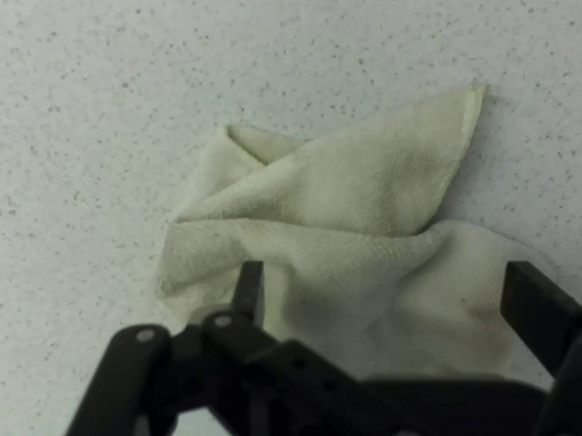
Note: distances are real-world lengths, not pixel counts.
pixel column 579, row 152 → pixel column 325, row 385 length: 18.3 centimeters
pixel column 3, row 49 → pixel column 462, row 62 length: 19.8 centimeters
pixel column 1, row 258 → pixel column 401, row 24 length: 21.9 centimeters
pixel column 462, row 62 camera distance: 19.2 centimeters
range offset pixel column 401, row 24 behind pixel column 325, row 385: 10.3 centimeters
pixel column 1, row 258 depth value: 22.2 centimeters
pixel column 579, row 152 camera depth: 20.3 centimeters
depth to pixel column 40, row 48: 19.3 centimeters
